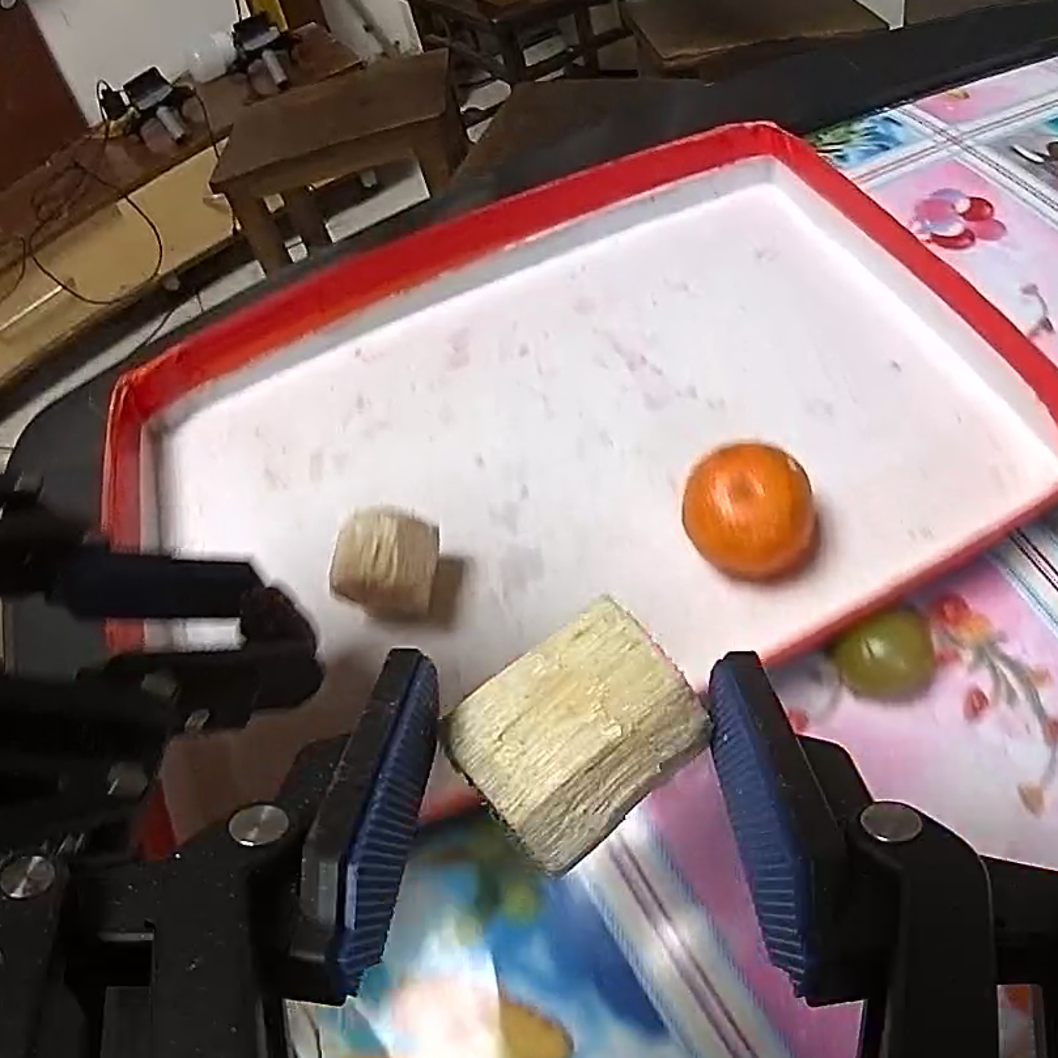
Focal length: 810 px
Operator: Which way would a fan aimed from the pale sugarcane chunk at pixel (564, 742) at the orange at pixel (746, 493) push the air, left or right as seen by the camera?
(A) right
(B) left
Robot: A
Operator: After trading the spots of the pale sugarcane chunk and the green fruit at pixel (884, 659), which way would the green fruit at pixel (884, 659) have moved in the picture, right or left?
(A) left
(B) right
Robot: A
Operator: If this photo were printed and then turned round through a half circle, which side would the orange at pixel (746, 493) be on, right or left?
(A) left
(B) right
Robot: A
Operator: Reading the image from its top edge downward, does the pale sugarcane chunk come after the orange at pixel (746, 493)?
(A) no
(B) yes
Robot: B
Operator: Relative to the green fruit at pixel (884, 659), is steering to the right a move away from or toward it?
(A) toward
(B) away from
Robot: A
